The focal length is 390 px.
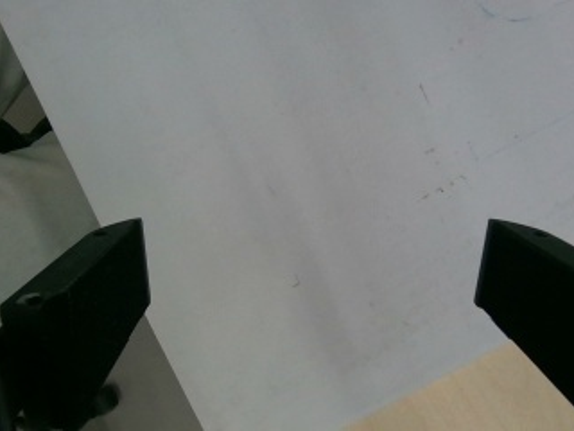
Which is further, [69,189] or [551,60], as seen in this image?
[69,189]

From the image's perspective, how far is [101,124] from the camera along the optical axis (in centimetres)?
25.7

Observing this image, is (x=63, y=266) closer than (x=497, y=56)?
Yes

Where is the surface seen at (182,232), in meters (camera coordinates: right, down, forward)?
(-0.071, 0.011, 0.260)

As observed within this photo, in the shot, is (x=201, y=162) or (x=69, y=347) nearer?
(x=69, y=347)

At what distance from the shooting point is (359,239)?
0.881ft

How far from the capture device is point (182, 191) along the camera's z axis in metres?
0.260

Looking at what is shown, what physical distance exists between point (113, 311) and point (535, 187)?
291 mm

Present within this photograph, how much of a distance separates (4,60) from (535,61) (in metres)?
0.490

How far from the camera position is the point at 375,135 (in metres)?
0.270

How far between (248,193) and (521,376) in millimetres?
230

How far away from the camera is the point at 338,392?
266 mm

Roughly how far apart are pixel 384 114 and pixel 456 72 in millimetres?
59

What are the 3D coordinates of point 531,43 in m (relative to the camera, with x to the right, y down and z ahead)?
(0.173, -0.121, 0.278)

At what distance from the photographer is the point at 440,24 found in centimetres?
27.3

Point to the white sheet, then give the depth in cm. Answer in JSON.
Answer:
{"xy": [327, 180], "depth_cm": 26.7}

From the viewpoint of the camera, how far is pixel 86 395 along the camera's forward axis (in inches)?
2.81

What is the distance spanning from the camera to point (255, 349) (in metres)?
0.263
